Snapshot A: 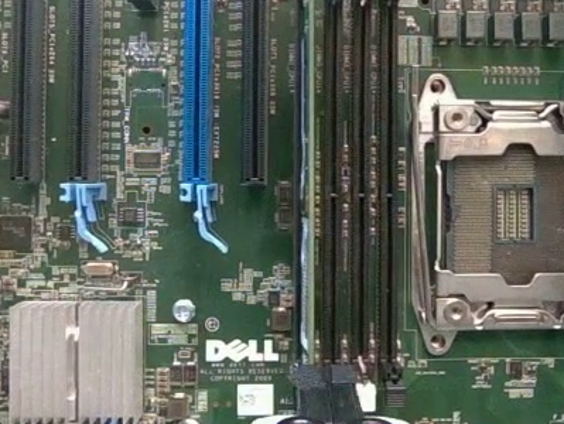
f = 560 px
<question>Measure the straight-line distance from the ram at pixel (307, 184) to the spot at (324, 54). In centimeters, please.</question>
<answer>Just about 5.1 cm.</answer>
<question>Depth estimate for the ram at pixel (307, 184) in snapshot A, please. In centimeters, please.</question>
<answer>19.1 cm from the camera.</answer>
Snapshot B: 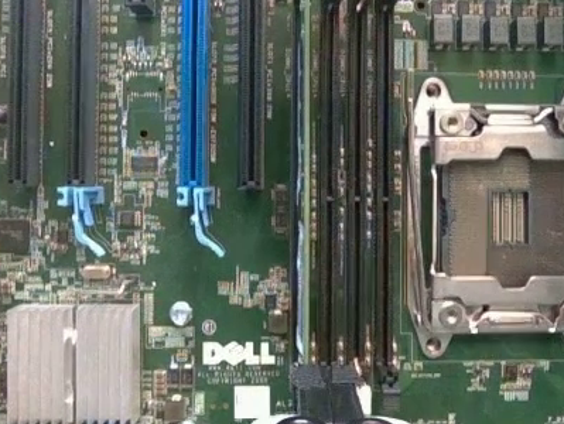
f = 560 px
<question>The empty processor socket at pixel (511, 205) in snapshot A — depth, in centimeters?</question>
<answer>It's about 20.6 cm away.</answer>
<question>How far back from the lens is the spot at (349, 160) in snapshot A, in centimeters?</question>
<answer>It's about 20.5 cm away.</answer>
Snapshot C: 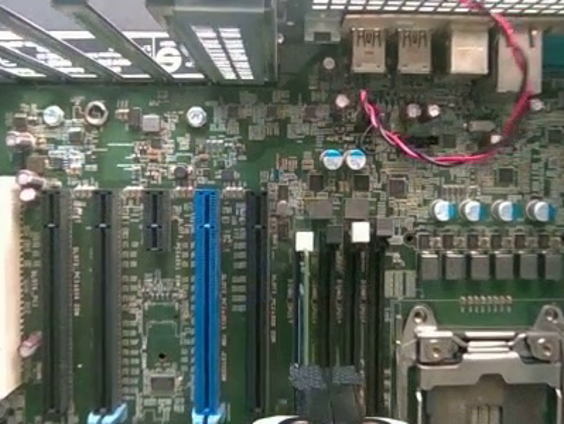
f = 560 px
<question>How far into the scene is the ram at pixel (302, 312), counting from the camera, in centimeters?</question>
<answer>I'd say 22.5 cm.</answer>
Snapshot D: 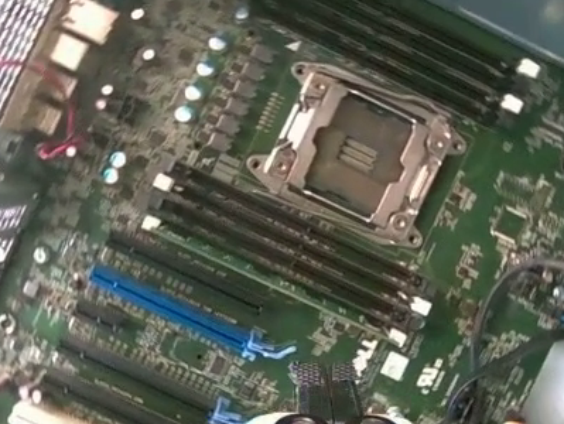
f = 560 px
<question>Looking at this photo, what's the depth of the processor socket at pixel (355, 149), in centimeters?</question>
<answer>Approximately 30.1 cm.</answer>
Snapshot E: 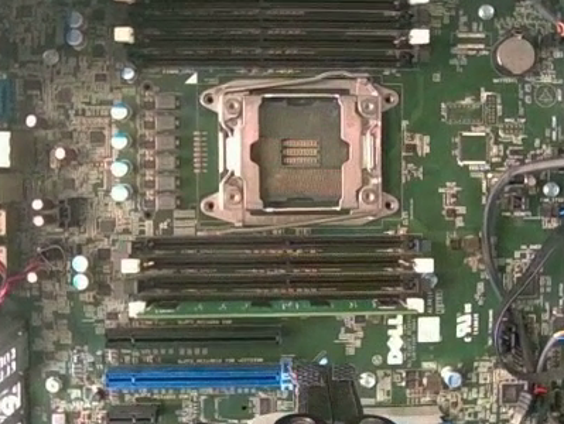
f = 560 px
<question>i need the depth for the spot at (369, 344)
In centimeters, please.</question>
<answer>Close to 30.3 cm.</answer>
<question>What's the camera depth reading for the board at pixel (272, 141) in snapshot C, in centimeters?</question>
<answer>23.3 cm from the camera.</answer>
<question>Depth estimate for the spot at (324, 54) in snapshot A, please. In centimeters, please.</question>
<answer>20.4 cm, roughly.</answer>
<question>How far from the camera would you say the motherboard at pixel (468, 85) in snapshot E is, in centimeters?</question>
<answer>About 29.3 cm.</answer>
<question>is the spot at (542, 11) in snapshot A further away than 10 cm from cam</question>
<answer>yes</answer>
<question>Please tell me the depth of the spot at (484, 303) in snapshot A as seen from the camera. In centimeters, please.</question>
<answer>Looks like 20.6 cm.</answer>
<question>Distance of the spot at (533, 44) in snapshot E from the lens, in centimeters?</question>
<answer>29.0 cm, roughly.</answer>
